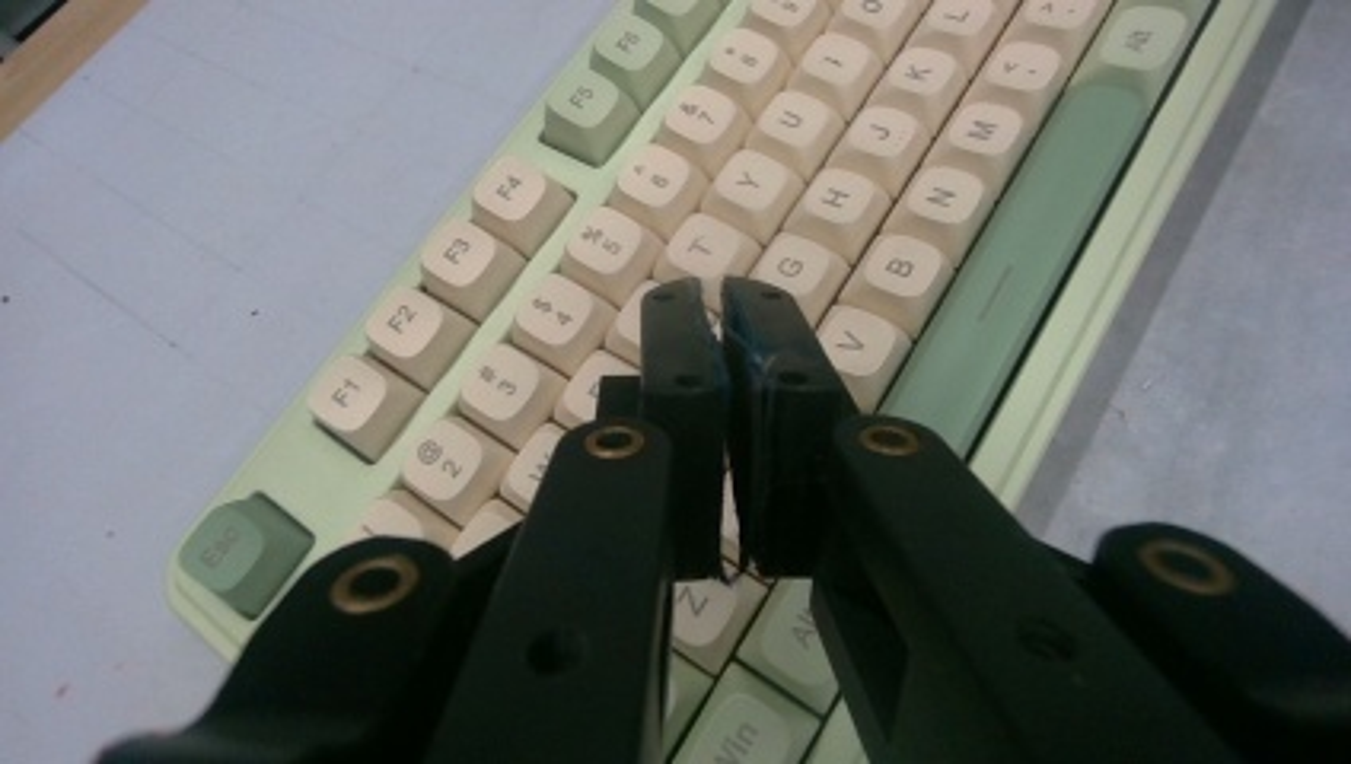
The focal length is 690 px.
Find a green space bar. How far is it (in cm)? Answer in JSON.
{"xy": [970, 351], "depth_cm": 12.9}
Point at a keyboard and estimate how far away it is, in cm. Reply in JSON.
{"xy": [912, 157], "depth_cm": 14.9}
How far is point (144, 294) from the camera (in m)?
0.224
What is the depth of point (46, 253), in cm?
24.3
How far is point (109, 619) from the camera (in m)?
0.179
